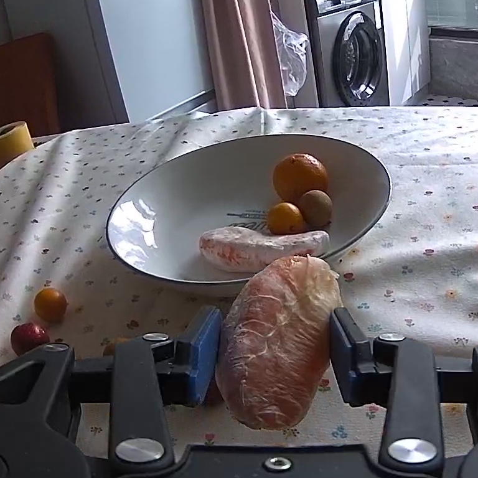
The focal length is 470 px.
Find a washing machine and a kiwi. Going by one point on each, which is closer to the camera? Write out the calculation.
Washing machine: at (350, 50), depth ≈ 192.0 cm
Kiwi: at (316, 207), depth ≈ 33.7 cm
Comparison: 33.7 < 192.0
Closer: kiwi
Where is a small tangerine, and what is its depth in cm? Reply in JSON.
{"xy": [285, 218], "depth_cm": 32.8}
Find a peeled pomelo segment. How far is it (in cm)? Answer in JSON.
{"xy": [276, 349], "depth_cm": 12.1}
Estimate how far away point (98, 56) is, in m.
1.077
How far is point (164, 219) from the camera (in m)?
0.372
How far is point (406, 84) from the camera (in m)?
2.490
